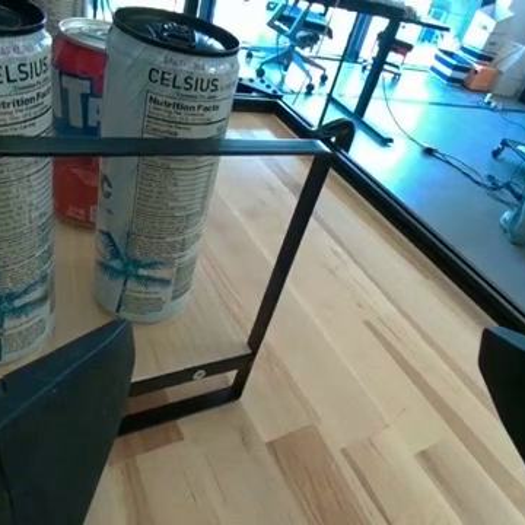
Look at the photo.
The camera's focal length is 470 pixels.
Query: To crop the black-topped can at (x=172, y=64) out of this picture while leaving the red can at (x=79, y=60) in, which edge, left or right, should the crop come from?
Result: right
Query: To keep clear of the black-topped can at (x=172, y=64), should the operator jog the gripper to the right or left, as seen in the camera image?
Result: right
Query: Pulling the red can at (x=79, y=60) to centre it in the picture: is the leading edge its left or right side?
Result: right
